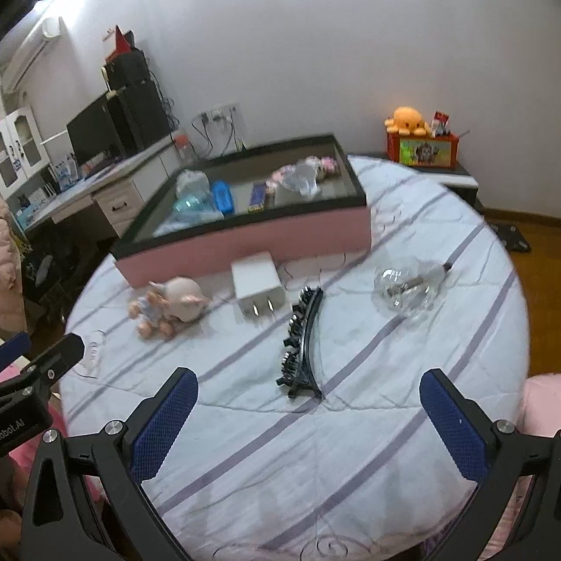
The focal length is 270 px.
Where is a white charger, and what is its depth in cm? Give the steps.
Location: (256, 287)
Endpoints: (234, 294), (279, 278)
Span in the image = sqrt((279 - 234)^2 + (294 - 278)^2) = 48 px
True span: about 4.0 cm
Distance = focal length * true span / span in the image = 270 * 4.0 / 48 = 22.5 cm
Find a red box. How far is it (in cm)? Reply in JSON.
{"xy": [416, 140], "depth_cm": 96.1}
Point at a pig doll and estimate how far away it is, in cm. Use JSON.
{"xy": [170, 307], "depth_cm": 20.7}
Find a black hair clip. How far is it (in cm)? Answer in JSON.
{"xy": [301, 341], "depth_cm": 18.5}
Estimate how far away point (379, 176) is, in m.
0.349
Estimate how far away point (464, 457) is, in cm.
6.4
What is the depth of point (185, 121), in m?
1.150
